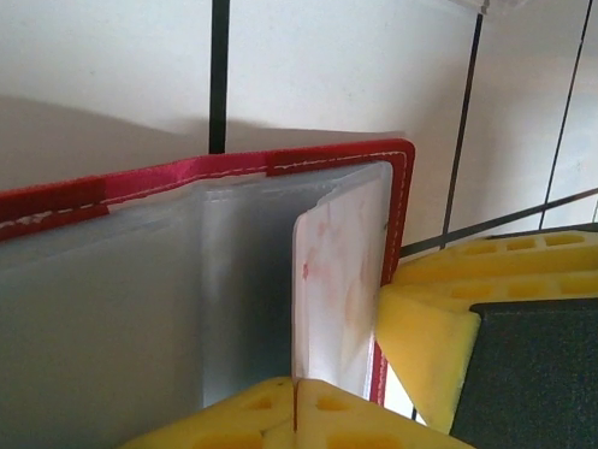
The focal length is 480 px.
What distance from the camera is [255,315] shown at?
0.11 meters

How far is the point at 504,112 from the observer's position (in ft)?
0.60

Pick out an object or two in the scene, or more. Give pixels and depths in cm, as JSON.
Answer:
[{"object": "pale credit card", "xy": [339, 264], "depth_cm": 10.9}]

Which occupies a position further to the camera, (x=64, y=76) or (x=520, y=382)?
(x=520, y=382)

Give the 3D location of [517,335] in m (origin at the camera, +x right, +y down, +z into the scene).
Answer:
(0.047, 0.024, 0.102)

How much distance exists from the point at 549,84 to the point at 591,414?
0.15 m

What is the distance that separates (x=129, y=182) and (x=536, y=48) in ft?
0.57

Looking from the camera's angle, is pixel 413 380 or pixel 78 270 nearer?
pixel 78 270

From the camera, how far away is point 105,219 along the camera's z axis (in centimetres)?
7.8

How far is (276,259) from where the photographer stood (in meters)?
0.11

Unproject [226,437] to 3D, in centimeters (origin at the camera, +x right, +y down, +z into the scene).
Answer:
(-1.1, 3.2, 7.0)

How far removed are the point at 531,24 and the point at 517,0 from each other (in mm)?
28

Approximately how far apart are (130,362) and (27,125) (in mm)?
44

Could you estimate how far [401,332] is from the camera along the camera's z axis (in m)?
0.13

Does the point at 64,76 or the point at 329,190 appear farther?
the point at 329,190

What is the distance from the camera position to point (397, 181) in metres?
0.14

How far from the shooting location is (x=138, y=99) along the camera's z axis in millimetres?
82

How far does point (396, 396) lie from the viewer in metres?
0.18
